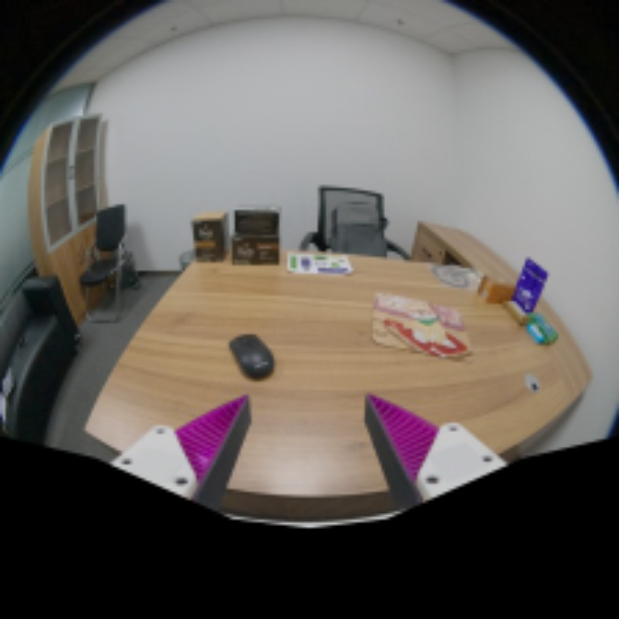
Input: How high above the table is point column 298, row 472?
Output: ~0.0 centimeters
